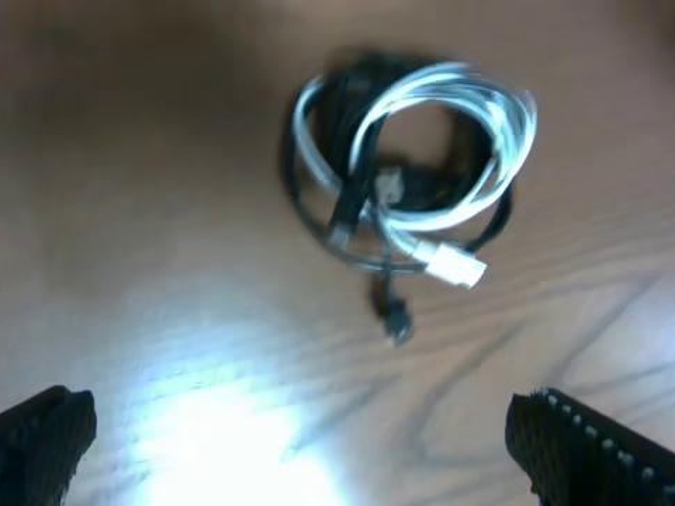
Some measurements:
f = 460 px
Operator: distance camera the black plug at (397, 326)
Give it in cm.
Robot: Estimated at 22.4 centimeters.
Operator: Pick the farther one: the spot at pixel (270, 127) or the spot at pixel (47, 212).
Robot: The spot at pixel (270, 127) is farther.
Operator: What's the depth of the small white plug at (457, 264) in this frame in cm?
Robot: It's about 19.9 centimeters away.
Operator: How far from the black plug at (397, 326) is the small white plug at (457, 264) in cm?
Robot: 4.6 centimeters
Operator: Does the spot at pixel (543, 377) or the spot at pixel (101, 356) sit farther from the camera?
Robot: The spot at pixel (543, 377) is more distant.
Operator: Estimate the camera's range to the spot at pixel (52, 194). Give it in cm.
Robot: Depth: 17.6 centimeters.
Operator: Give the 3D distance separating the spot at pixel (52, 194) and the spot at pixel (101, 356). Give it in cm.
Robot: I get 7.0 centimeters.
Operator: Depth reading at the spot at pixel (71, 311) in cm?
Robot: Depth: 18.1 centimeters.
